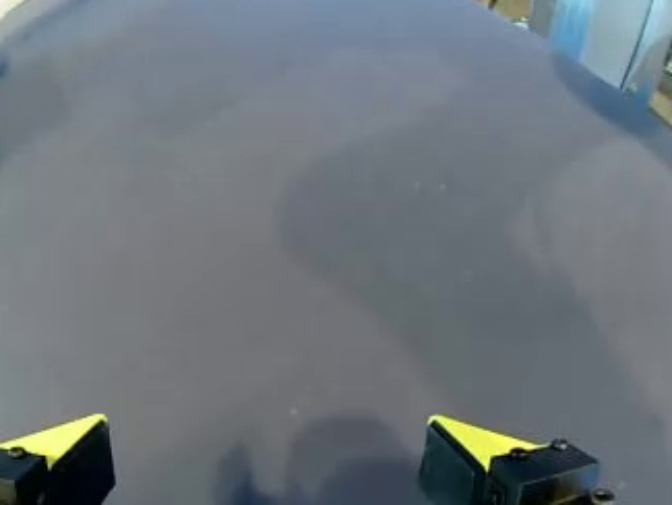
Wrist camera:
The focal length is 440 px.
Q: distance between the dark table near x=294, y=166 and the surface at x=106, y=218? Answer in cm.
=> About 17.4 centimetres
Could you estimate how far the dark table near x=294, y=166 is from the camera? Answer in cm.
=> About 36.1 centimetres
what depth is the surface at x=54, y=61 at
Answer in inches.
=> About 20.4 inches
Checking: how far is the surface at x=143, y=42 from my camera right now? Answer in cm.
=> About 50.0 centimetres
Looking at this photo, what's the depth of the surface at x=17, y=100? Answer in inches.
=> About 18.9 inches
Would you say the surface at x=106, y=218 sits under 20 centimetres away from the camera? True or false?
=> False
